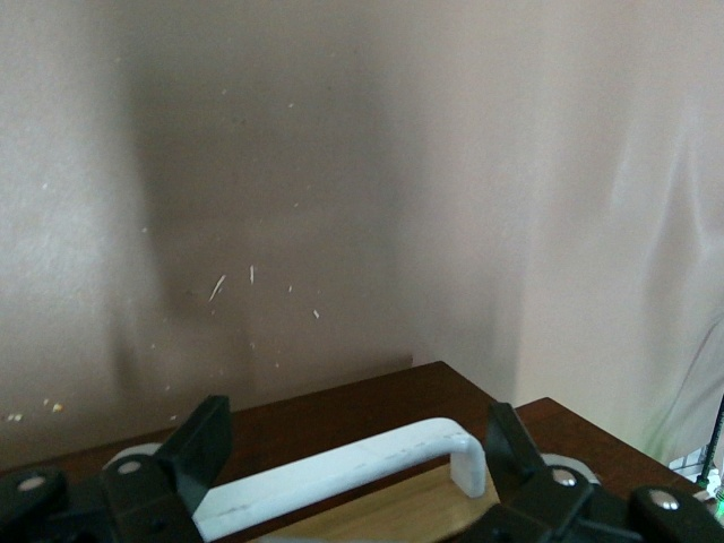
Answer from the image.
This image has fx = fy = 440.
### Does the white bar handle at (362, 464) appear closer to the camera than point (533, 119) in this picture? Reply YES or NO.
YES

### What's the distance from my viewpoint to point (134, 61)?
21.7 cm

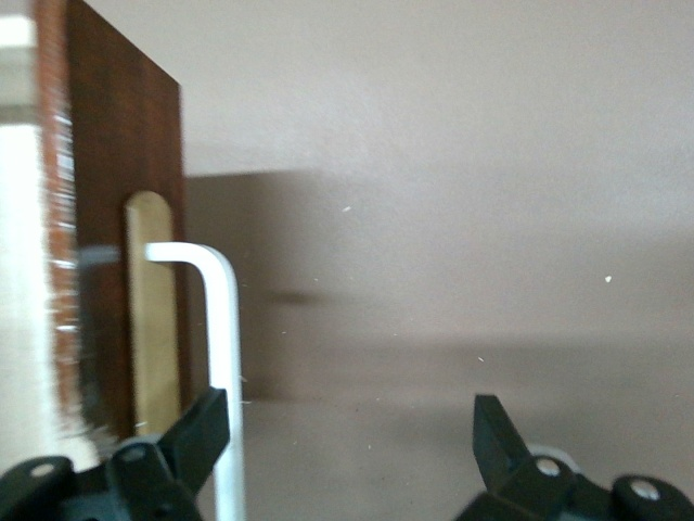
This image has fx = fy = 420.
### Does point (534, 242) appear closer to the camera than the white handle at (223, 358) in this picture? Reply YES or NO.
NO

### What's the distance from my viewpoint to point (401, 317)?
30.5 cm

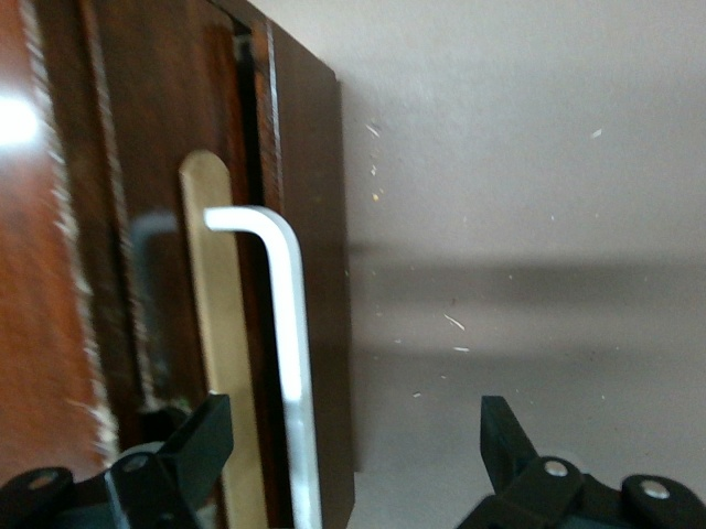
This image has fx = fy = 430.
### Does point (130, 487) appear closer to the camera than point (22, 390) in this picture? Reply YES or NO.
YES

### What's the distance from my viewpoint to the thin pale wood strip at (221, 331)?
16.9 cm

